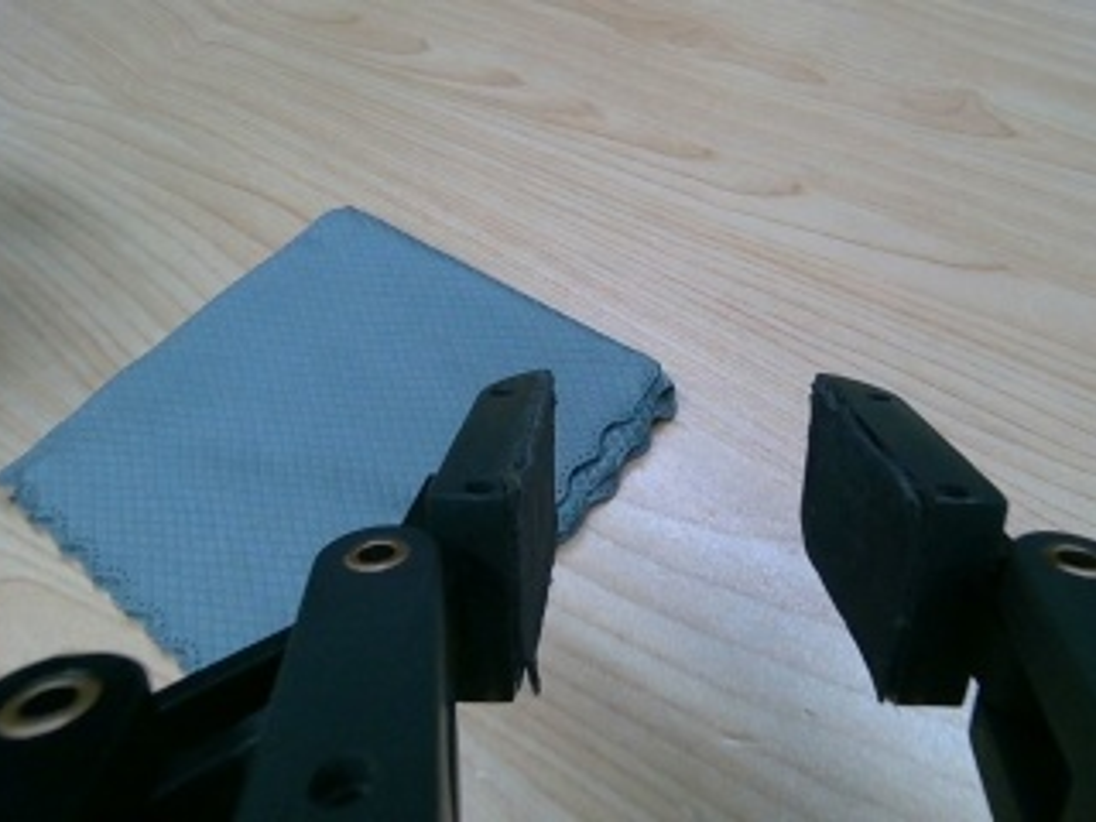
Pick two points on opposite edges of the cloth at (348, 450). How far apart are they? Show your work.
Physical size ≈ 12.1 cm
Edges: (137, 615), (537, 303)
Apparent size = √((537 − 137)² + (615 − 303)²) = 507 px
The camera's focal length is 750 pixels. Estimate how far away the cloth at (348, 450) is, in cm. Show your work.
Depth = focal length × physical size / apparent size = 750 × 12.1 / 507 = 17.9 cm
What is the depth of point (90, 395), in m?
0.206
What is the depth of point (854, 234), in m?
0.223
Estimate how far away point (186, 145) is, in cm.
27.1
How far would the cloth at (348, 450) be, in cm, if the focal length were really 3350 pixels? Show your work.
Depth = focal length × physical size / apparent size = 3350 × 12.1 / 507 = 80.0 cm
